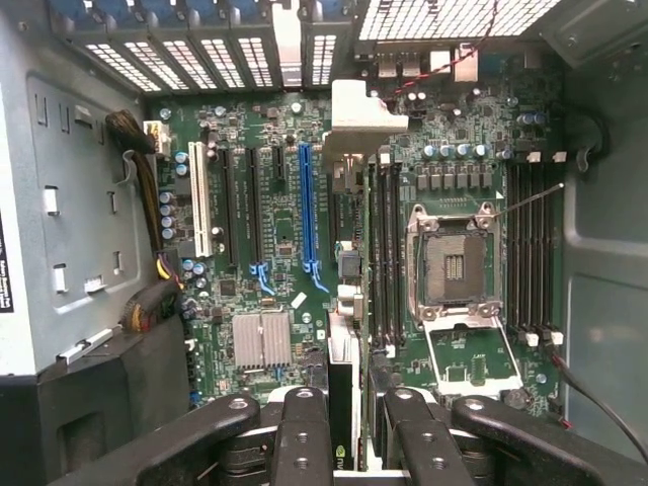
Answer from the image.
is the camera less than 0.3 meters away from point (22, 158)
Yes
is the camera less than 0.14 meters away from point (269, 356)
No
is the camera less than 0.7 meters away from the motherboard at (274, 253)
Yes
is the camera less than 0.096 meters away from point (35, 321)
No
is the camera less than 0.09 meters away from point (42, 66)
No
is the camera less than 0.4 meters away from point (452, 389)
Yes
